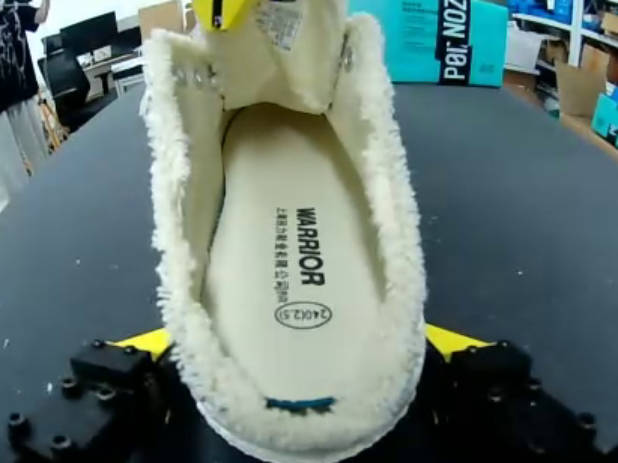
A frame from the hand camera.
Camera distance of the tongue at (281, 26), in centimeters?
Its depth is about 10.5 cm.
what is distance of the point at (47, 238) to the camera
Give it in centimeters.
I'd estimate 16.7 cm.
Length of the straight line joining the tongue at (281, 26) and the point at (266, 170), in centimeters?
About 6.2 cm apart.
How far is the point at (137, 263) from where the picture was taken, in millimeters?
Depth: 150 mm.
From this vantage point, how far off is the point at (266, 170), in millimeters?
Its depth is about 134 mm.
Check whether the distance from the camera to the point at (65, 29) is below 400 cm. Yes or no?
yes
